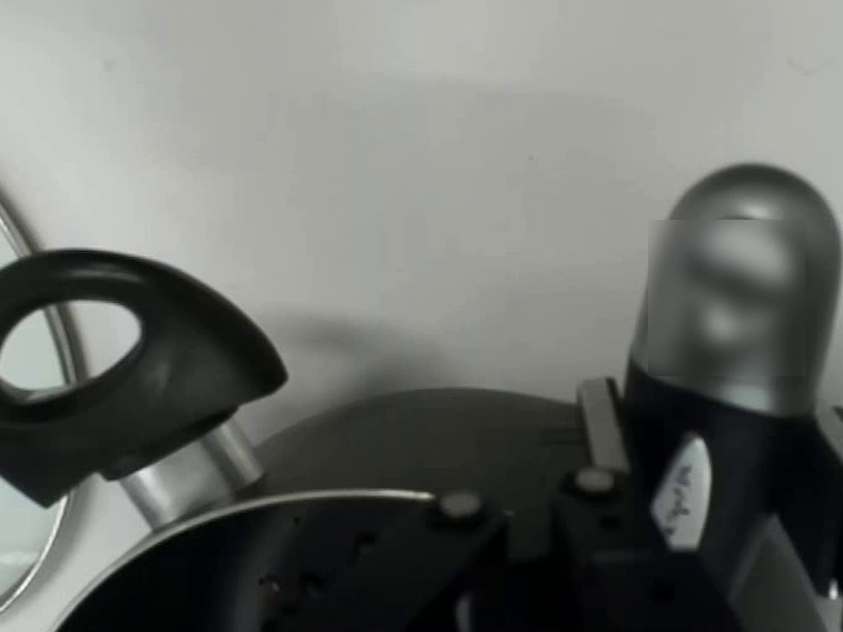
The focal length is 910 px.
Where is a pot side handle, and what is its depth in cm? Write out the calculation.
Pixel: (116, 376)
Opposite edges: (43, 252), (156, 461)
Size in the image = √((156 - 43)² + (461 - 252)²) = 238 px
Real size ≈ 5.7 cm
Distance from the camera = focal length × real size / size in the image = 910 × 5.7 / 238 = 21.8 cm
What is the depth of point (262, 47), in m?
0.302
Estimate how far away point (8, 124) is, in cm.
32.6
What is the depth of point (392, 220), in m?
0.312
